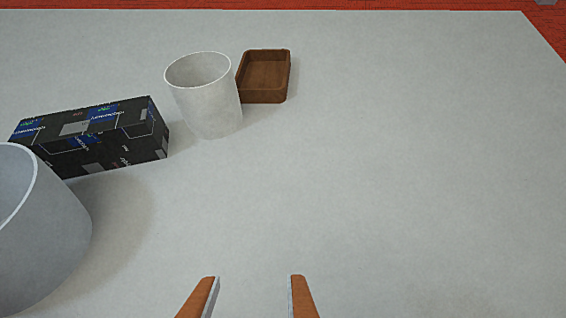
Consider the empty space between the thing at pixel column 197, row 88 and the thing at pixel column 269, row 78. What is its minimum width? 0.7cm
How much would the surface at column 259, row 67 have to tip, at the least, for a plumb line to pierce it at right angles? 0°
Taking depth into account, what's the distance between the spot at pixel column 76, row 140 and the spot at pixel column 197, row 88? 15.0cm
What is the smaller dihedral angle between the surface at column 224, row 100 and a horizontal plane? 89°
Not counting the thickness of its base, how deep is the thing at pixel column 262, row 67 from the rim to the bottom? 2.0cm
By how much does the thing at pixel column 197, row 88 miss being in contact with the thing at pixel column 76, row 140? 2.7cm
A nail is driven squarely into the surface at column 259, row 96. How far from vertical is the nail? 90°
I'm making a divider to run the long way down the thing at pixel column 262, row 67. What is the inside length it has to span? 11.1cm
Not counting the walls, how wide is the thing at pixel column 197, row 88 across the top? 8.1cm
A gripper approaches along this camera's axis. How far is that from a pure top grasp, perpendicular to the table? 40°
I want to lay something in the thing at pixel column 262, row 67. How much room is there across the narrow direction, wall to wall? 7.3cm
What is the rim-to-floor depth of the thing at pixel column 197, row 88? 8.3cm
